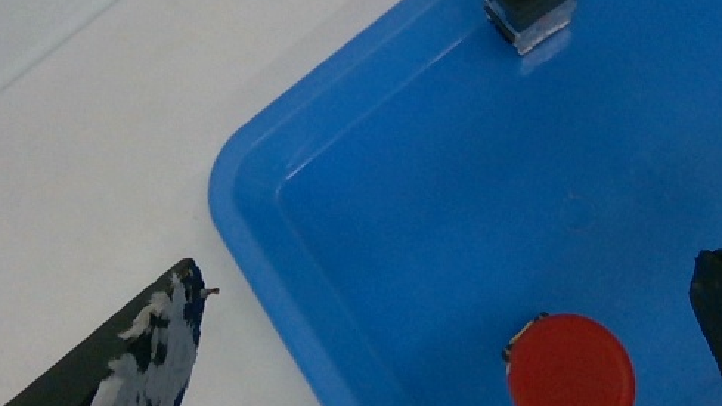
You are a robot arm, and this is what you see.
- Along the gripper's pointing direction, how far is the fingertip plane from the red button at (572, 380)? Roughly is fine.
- about 0.04 m
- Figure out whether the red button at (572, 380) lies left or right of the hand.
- right
